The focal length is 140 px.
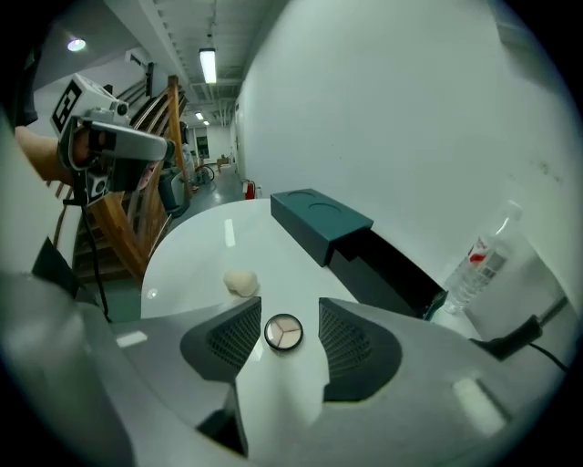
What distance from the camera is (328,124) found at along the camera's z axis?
0.438 metres

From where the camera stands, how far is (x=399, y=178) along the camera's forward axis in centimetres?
27.3

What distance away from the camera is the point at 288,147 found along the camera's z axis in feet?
2.545

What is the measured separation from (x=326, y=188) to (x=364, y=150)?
22.4 centimetres

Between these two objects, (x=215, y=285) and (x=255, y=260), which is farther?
(x=255, y=260)

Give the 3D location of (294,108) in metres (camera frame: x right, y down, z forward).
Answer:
(0.029, -0.664, 0.602)

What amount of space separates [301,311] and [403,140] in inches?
16.59

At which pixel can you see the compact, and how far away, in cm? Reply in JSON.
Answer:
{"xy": [283, 335], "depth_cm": 14.7}

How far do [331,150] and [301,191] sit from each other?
0.227 m

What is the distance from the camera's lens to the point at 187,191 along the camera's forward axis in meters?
2.230

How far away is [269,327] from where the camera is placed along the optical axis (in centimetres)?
15.3

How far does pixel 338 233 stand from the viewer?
245 millimetres

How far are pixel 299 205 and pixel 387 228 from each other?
9.99 inches

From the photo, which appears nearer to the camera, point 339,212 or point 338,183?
point 339,212

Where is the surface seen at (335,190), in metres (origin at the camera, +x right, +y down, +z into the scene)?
(0.176, -0.157, 0.498)

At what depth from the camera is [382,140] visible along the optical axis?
0.283 m

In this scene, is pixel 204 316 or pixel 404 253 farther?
pixel 404 253

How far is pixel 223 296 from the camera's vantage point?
0.203 metres
